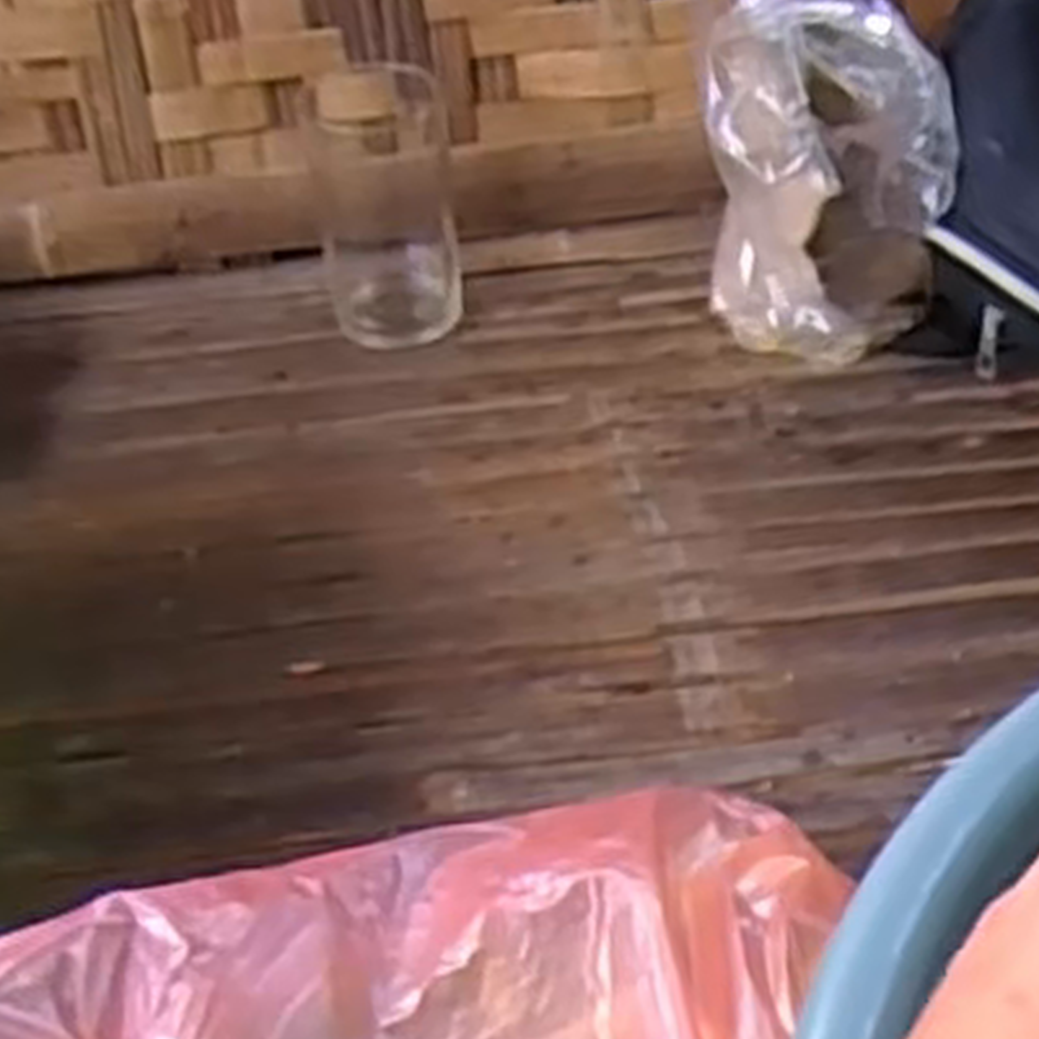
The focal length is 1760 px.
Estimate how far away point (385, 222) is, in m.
0.769
